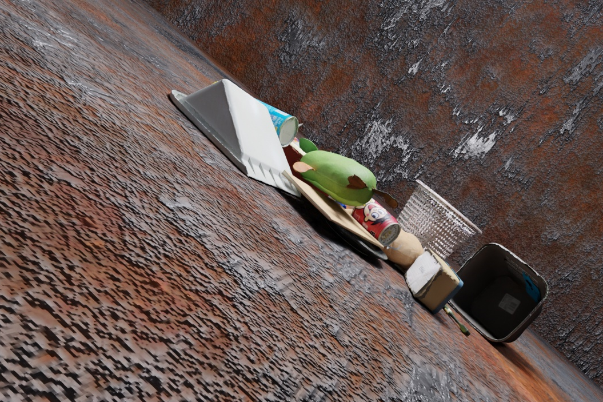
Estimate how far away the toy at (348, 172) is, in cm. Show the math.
Edges: (301, 157), (397, 206)
True size ~ 21.9 cm
Apparent size = sqrt((397 - 301)**2 + (206 - 157)**2) = 108 px
Focal length ~ 520 px
Distance from the camera = focal length * true size / apparent size = 520 * 21.9 / 108 = 105.4 cm
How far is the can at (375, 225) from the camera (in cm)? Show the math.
Edges: (354, 208), (391, 243)
True size ~ 10.6 cm
Apparent size = sqrt((391 - 354)**2 + (243 - 208)**2) = 51 px
Distance from the camera = focal length * true size / apparent size = 520 * 10.6 / 51 = 108.1 cm
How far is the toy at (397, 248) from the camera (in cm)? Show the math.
Edges: (354, 209), (410, 265)
True size ~ 18.0 cm
Apparent size = sqrt((410 - 354)**2 + (265 - 209)**2) = 79 px
Distance from the camera = focal length * true size / apparent size = 520 * 18.0 / 79 = 118.5 cm
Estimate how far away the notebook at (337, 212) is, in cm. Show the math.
Edges: (283, 175), (383, 246)
True size ~ 23.2 cm
Apparent size = sqrt((383 - 283)**2 + (246 - 175)**2) = 123 px
Distance from the camera = focal length * true size / apparent size = 520 * 23.2 / 123 = 98.1 cm
